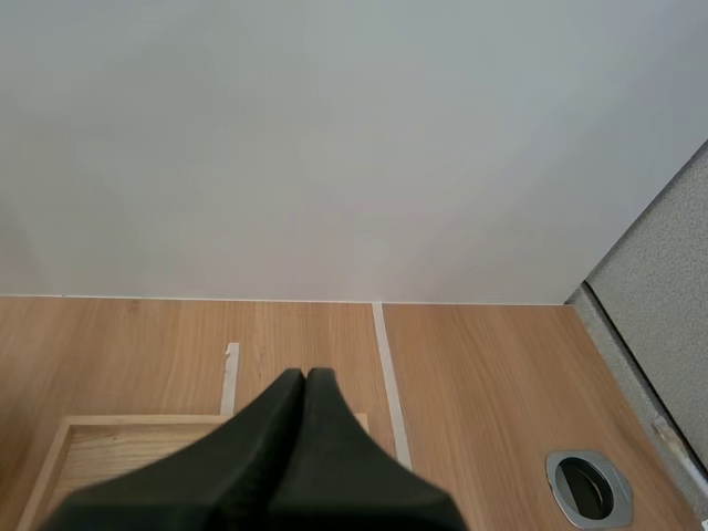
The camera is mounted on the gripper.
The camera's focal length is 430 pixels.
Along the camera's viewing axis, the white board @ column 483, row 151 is 370mm out.
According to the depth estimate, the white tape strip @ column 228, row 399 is 412mm from the camera.
